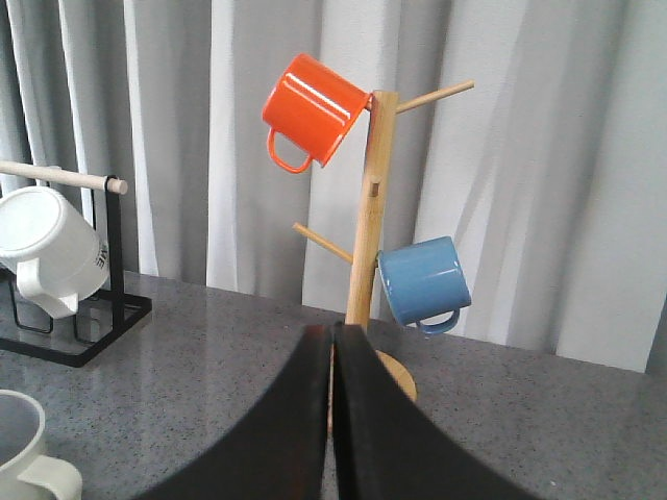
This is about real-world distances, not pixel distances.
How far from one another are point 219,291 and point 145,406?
0.756 feet

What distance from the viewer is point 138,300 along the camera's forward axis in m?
0.61

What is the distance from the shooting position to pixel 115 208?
1.702 feet

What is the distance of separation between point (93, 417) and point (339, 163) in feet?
1.18

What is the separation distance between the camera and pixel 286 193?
2.123ft

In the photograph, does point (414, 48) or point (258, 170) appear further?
point (258, 170)

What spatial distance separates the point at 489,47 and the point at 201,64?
1.100 ft

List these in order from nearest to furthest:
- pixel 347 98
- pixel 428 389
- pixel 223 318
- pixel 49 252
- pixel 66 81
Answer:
pixel 347 98, pixel 49 252, pixel 428 389, pixel 223 318, pixel 66 81

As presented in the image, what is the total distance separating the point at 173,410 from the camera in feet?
1.51

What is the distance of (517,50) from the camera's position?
49.3cm

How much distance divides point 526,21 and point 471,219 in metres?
0.20

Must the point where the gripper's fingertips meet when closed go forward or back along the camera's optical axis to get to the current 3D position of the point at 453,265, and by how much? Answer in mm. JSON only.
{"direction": "forward", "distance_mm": 320}

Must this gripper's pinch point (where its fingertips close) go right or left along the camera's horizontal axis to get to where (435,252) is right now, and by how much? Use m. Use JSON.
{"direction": "right", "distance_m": 0.084}

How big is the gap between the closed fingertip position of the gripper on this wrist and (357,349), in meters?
0.02

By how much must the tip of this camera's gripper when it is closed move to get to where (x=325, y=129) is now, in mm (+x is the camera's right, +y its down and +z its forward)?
(-10, -119, 286)

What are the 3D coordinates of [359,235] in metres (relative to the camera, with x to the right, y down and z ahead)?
(0.019, -0.003, 0.452)

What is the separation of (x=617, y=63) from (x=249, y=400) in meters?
0.48

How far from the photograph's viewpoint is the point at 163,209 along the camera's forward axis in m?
0.68

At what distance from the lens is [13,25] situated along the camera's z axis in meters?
0.65

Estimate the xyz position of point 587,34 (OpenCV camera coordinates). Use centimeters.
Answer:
(24.0, -19.6, 49.5)

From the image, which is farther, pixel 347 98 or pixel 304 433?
pixel 347 98

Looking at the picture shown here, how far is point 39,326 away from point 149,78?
0.31 metres

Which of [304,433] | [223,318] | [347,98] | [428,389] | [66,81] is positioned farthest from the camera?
[66,81]

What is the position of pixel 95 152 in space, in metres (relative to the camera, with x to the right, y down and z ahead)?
(-0.327, -0.117, 0.695)

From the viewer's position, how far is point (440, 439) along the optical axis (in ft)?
0.22

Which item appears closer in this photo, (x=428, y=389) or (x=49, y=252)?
(x=49, y=252)

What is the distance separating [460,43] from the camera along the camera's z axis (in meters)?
0.51
